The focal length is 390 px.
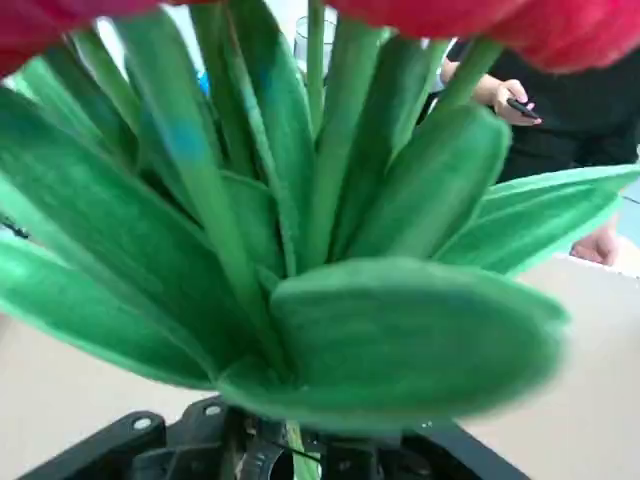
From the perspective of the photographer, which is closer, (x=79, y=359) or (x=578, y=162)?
(x=79, y=359)

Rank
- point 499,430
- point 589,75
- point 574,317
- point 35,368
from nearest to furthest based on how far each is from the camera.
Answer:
point 35,368, point 499,430, point 574,317, point 589,75

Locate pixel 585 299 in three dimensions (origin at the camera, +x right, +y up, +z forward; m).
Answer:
(0.477, -0.101, 0.697)

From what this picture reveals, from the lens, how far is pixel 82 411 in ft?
1.445

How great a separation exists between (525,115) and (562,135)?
0.491 feet

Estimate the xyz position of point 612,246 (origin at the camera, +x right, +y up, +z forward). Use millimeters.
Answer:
(669, -5, 885)

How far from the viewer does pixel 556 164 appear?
98.2cm

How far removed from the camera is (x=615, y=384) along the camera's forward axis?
614 mm

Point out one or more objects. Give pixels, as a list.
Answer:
- leaves (330, 301)

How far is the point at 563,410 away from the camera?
22.41 inches

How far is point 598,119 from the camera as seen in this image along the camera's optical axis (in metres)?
0.902

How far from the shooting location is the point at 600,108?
35.10 inches

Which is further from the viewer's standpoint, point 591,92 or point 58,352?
point 591,92

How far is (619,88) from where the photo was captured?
85.9cm

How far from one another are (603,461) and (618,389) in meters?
0.127

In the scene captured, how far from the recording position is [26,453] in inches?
16.12

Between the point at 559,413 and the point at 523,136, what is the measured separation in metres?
0.688

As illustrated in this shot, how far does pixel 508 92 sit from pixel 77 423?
1010mm
